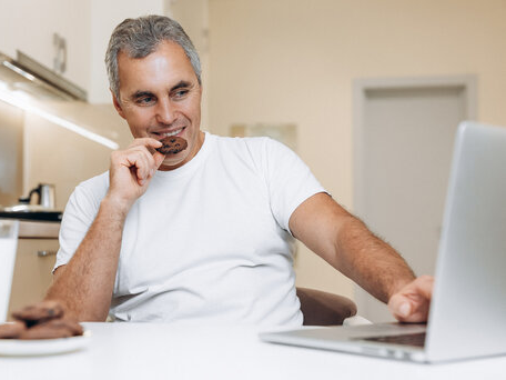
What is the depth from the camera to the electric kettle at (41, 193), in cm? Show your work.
Edge pixels: (18, 200), (55, 200)
Real span across the line of sight ≈ 16.7 cm
Span in the image = 55 − 18 = 37 px
Focal length ≈ 660 px
Depth = focal length × real span ÷ span in the image = 660 × 16.7 ÷ 37 = 297.9 cm
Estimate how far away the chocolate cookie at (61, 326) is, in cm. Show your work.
Edge pixels: (46, 327), (83, 327)
Real span across the line of sight ≈ 3.8 cm
Span in the image = 83 − 46 = 37 px
Depth = focal length × real span ÷ span in the image = 660 × 3.8 ÷ 37 = 67.8 cm
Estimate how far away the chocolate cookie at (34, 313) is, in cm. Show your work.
Edge pixels: (14, 320), (60, 305)
Real span across the line of sight ≈ 4.8 cm
Span in the image = √((60 − 14)² + (320 − 305)²) = 48 px
Depth = focal length × real span ÷ span in the image = 660 × 4.8 ÷ 48 = 66.0 cm
